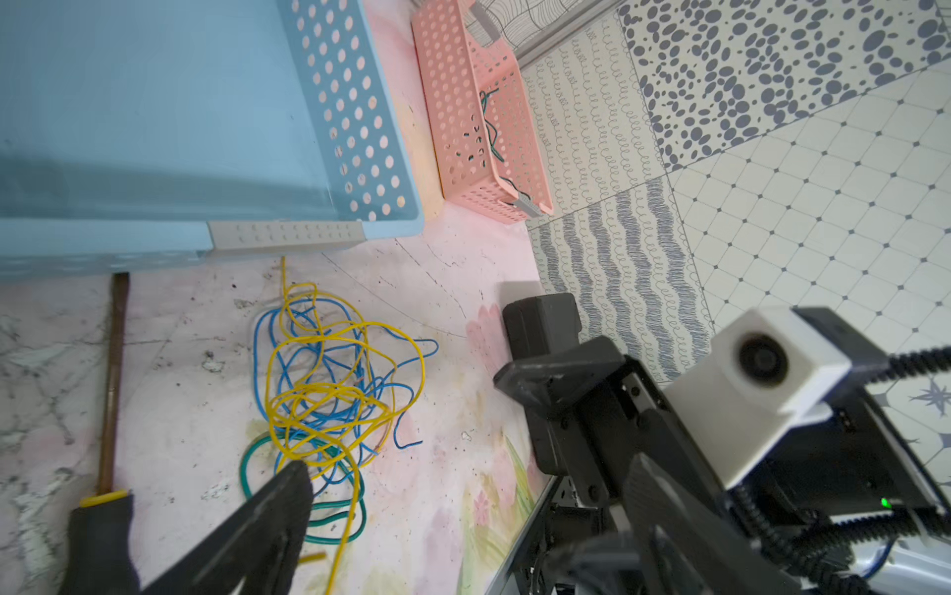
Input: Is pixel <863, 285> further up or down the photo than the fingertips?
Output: Up
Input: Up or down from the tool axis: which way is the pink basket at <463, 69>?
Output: Up
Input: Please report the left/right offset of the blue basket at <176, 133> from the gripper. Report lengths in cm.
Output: Left by 17.6 centimetres
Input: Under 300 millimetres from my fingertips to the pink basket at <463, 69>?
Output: No
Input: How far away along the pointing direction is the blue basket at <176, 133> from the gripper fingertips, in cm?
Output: 15.7 centimetres
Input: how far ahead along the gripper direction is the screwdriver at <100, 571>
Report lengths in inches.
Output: 0.3 inches
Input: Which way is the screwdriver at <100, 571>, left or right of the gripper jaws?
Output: Left
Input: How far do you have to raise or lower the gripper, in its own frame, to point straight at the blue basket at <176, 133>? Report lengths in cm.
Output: Up by 7.6 centimetres
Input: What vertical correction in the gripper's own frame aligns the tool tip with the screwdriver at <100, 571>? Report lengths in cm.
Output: Down by 6.3 centimetres
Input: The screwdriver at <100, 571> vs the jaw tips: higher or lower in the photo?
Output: Lower
